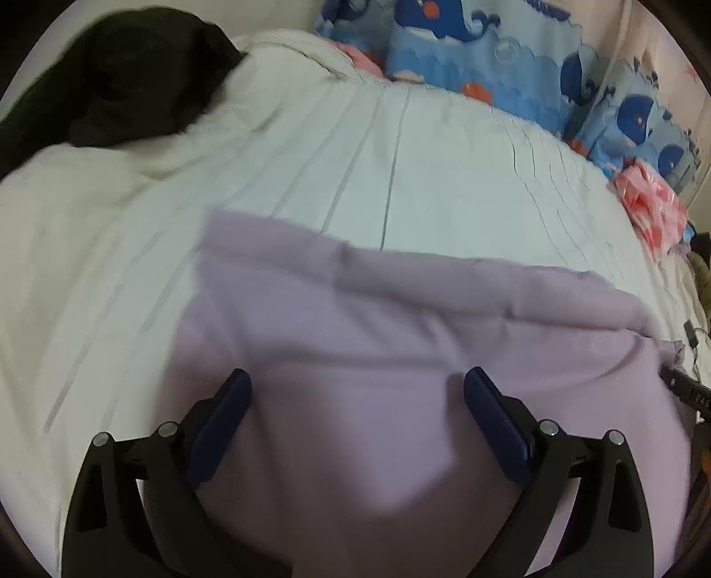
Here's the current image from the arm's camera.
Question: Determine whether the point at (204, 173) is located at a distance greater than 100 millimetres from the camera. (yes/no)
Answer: Yes

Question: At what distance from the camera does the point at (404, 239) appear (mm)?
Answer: 255 millimetres

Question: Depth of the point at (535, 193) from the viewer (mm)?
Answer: 382 millimetres

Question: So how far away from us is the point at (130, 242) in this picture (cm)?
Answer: 18.1 centimetres

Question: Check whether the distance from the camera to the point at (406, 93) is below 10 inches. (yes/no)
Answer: No

